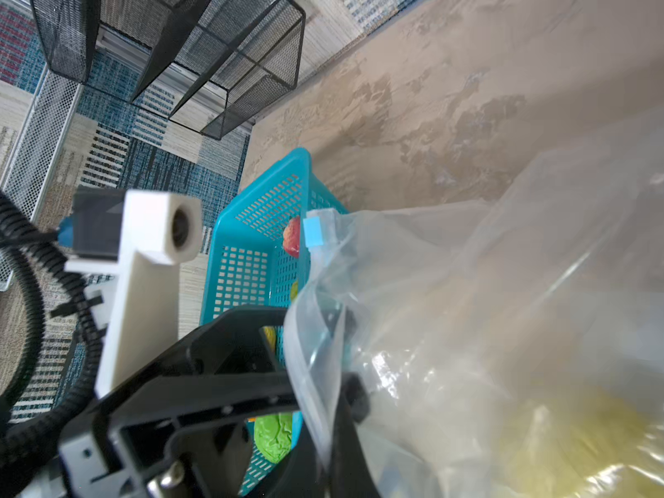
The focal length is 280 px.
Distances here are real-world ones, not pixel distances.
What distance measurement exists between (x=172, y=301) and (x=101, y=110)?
2.251ft

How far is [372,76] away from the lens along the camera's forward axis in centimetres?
41.7

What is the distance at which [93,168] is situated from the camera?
0.590m

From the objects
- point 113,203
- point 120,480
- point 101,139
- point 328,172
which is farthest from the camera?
point 101,139

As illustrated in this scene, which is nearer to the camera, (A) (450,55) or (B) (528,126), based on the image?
(B) (528,126)

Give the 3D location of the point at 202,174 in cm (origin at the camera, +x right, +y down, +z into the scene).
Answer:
(-34.4, -18.4, 73.7)

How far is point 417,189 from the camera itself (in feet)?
1.029

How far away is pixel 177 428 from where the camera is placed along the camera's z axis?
101 mm

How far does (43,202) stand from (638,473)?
829 millimetres

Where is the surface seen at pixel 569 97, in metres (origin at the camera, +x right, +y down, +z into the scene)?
(0.190, -0.114, 0.227)

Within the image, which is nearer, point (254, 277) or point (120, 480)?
point (120, 480)

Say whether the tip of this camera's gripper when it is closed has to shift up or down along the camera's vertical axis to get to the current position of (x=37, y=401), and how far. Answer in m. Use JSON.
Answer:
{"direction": "down", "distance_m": 0.233}

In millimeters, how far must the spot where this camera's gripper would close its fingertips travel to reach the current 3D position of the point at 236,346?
95

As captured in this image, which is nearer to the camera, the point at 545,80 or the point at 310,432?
the point at 310,432

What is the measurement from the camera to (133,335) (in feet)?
0.412

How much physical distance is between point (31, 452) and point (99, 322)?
5.1cm

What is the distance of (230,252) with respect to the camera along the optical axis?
0.467m

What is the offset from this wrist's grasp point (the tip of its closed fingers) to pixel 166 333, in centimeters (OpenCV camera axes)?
(-8.3, -0.8, 5.0)

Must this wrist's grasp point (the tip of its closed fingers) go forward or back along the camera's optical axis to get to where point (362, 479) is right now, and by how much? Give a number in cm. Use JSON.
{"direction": "back", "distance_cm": 3.4}

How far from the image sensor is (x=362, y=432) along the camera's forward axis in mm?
203

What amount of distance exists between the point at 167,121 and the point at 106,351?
2.375 ft

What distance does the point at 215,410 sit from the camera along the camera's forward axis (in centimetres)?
10.4

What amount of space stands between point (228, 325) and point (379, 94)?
1.180ft

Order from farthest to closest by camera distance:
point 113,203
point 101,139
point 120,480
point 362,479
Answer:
1. point 101,139
2. point 113,203
3. point 120,480
4. point 362,479

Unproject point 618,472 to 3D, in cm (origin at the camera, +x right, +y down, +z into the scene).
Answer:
(14.4, 10.5, 14.5)

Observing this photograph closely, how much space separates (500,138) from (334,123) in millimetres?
272

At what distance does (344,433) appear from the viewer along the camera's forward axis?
0.072 meters
